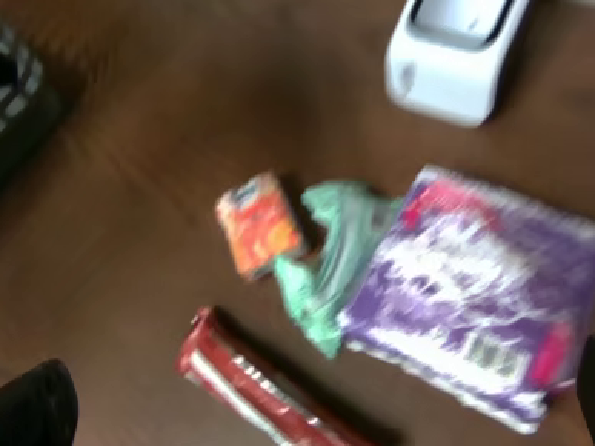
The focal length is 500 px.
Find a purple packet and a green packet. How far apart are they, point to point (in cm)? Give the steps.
Purple packet: at (472, 309), depth ≈ 27.9 cm
Green packet: at (355, 214), depth ≈ 34.9 cm
Difference in the image plane ≈ 7.9 cm
Depth difference = 34.9 − 27.9 = 7.0 cm
Total distance = √(difference in the image plane² + depth difference²) = √(7.9² + 7.0²) = 10.6 cm
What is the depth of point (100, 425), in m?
0.378
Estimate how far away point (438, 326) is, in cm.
28.2
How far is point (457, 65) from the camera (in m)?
0.365
